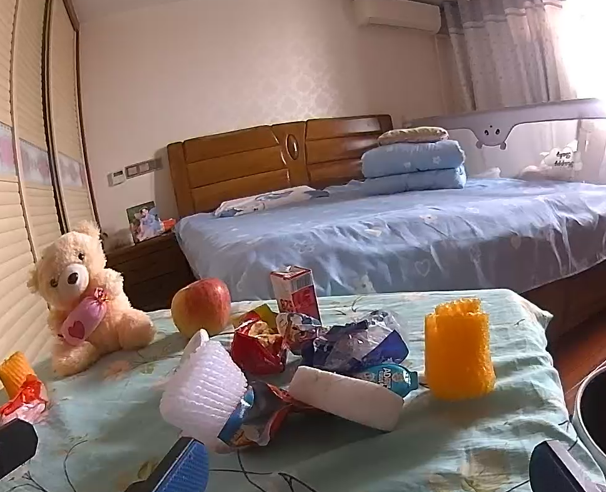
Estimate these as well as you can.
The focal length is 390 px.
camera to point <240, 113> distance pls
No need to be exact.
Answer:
Around 271 centimeters.
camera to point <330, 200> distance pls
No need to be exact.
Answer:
Around 208 centimeters.
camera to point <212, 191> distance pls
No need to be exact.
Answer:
Around 259 centimeters.
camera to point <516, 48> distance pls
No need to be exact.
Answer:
Around 243 centimeters.
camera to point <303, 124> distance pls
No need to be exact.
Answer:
Around 283 centimeters.
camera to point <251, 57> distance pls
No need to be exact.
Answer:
Around 269 centimeters.
